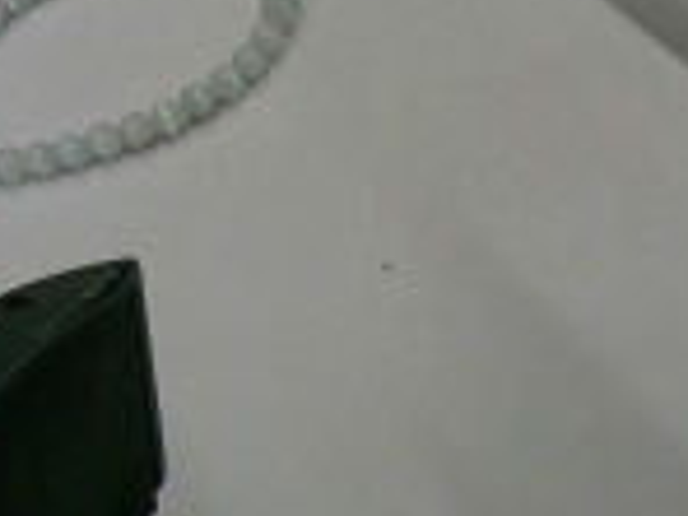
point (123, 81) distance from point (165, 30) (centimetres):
1.3
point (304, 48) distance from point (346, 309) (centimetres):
5.5
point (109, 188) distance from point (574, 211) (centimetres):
7.9
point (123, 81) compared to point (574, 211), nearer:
point (574, 211)
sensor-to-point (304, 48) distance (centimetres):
18.4
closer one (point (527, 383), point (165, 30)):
point (527, 383)
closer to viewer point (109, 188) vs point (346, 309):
point (346, 309)
